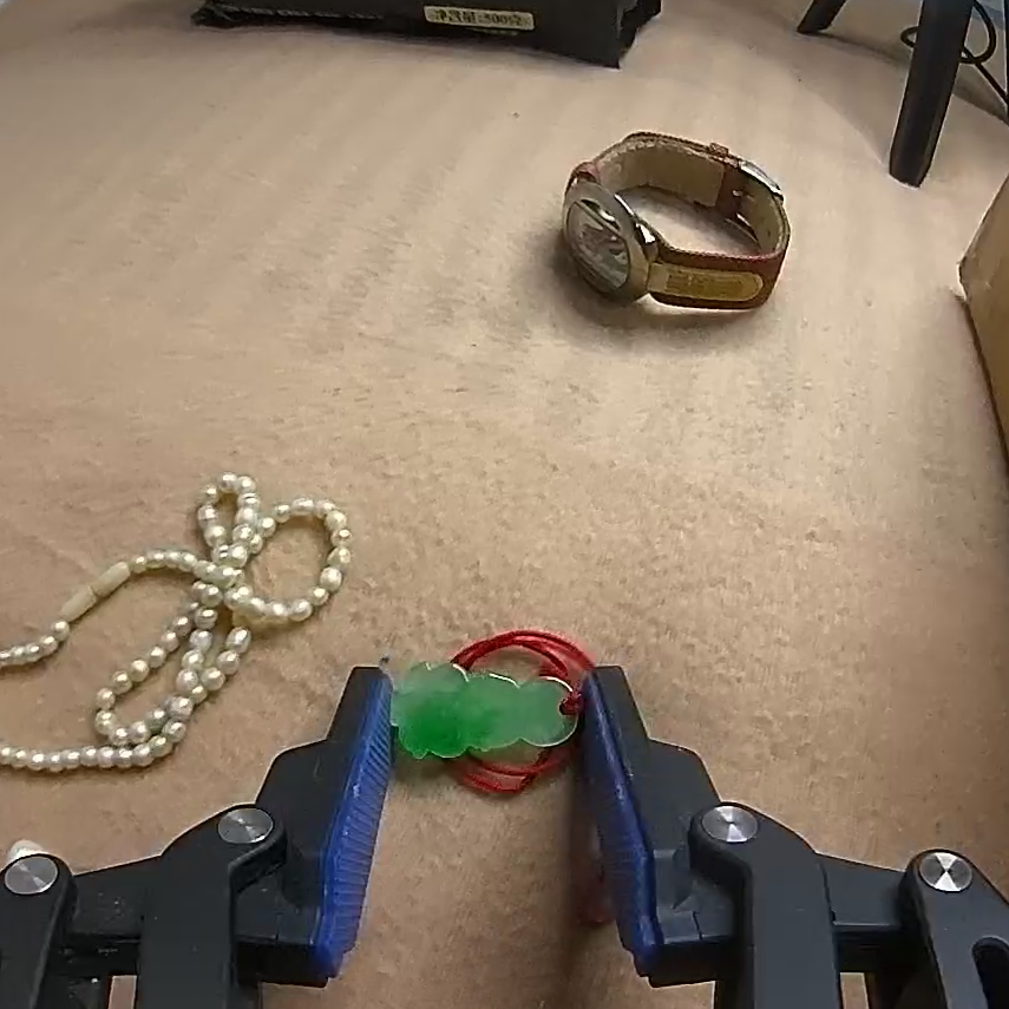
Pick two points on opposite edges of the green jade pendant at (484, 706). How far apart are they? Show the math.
Physical span ≈ 1.3 cm
Edge pixels: (484, 672), (484, 751)
Apparent span = 751 - 672 = 79 px
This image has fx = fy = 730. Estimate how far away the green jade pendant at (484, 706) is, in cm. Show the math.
Depth = focal length × physical span / apparent span = 730 × 1.3 / 79 = 12.0 cm
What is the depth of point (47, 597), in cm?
13.6
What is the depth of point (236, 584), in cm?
13.3
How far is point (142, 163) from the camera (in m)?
0.218
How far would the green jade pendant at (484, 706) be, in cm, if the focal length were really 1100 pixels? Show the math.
Depth = focal length × physical span / apparent span = 1100 × 1.3 / 79 = 18.1 cm
